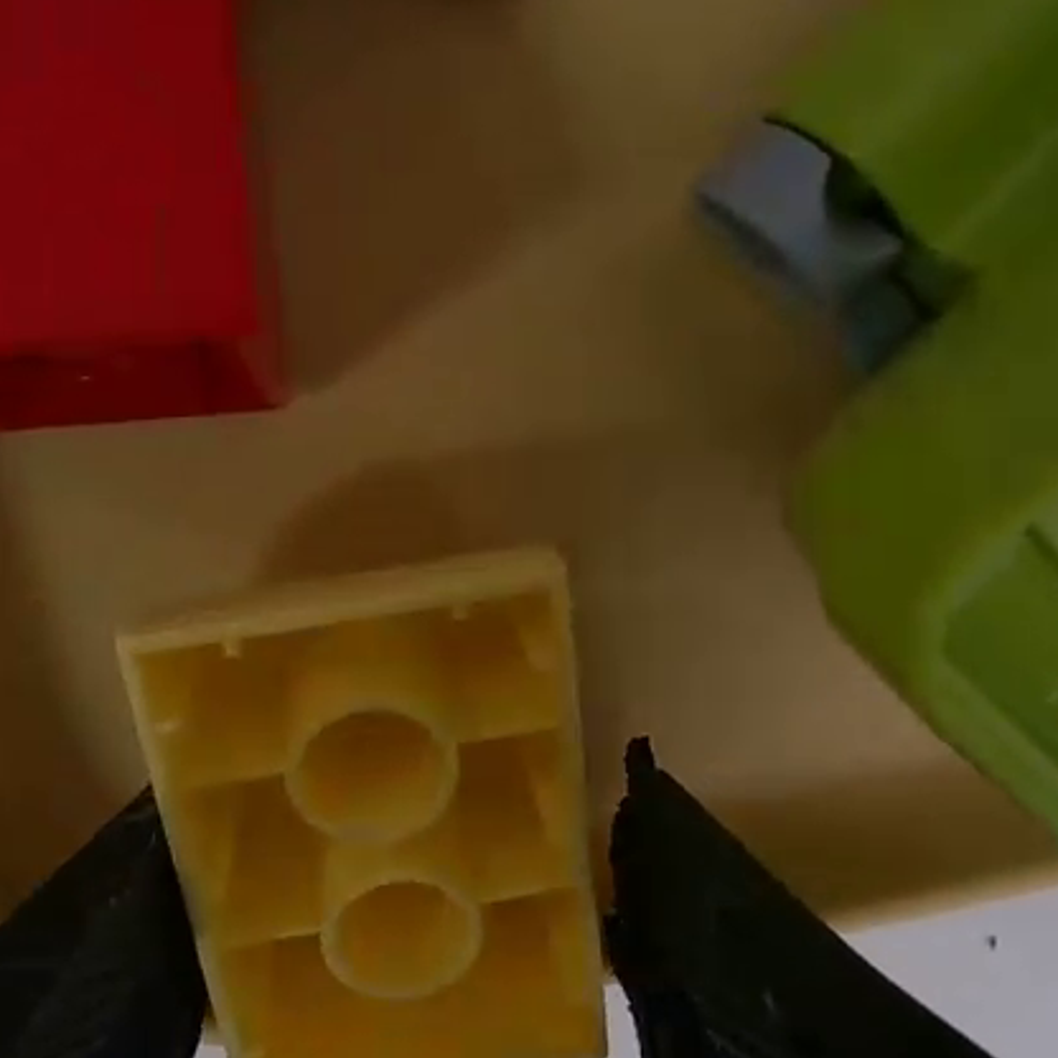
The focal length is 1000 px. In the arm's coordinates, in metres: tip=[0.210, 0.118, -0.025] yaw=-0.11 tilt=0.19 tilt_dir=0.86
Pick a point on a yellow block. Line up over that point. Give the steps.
Yellow block: at (230, 865)
Spot straight below the gripper: (405, 827)
Gap right in the picture ≈ -0.016 m
Gap up in the picture ≈ 0.006 m (measured in the arm's xy plane; from this camera angle, the point appears below the landing spot)
Picture right, in the arm's axes = (cos(yaw), sin(yaw)) = (cos(-0.11), sin(-0.11)) = (0.994, -0.110)
Picture up, in the arm's axes = (-sin(yaw), cos(yaw)) = (0.110, 0.994)
Move = gap right × picture right + gap up × picture up = -0.016 × (0.994, -0.110) + 0.006 × (0.110, 0.994) = (-0.015, 0.008) m
New position = tip + move = (0.210, 0.118) + (-0.015, 0.008) = (0.195, 0.126) m
Distance to move = √((-0.015)² + 0.008²) = 0.017 m
Lined up already (within 0.02 m)? 0.017 < 0.02, so yes
